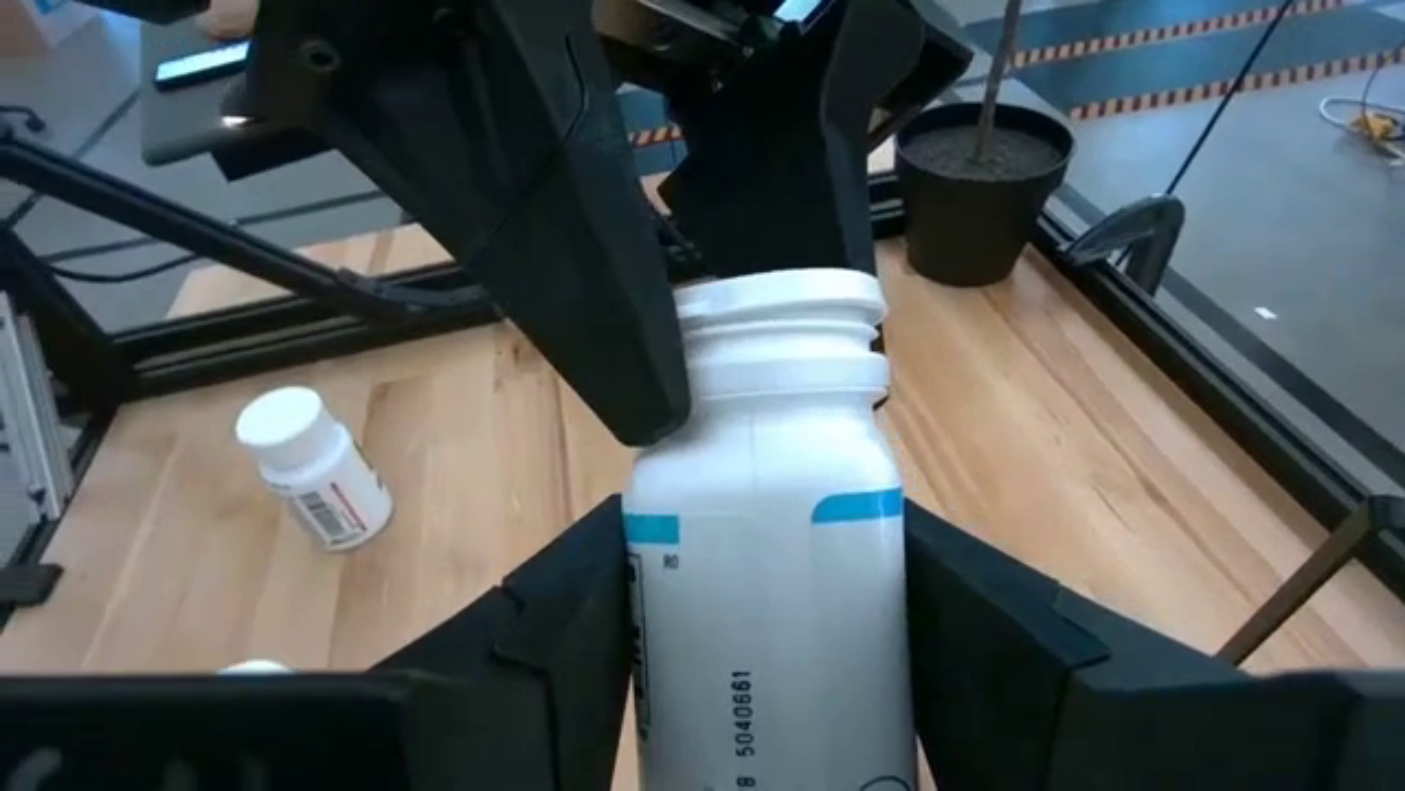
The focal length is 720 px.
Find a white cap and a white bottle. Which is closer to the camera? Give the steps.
White cap: pixel (286, 427), depth ≈ 36.8 cm
White bottle: pixel (762, 502), depth ≈ 8.1 cm
Comparison: 8.1 < 36.8
Answer: white bottle
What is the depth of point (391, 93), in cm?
10.5
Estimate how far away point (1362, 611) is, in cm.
33.8
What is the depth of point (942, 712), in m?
0.083
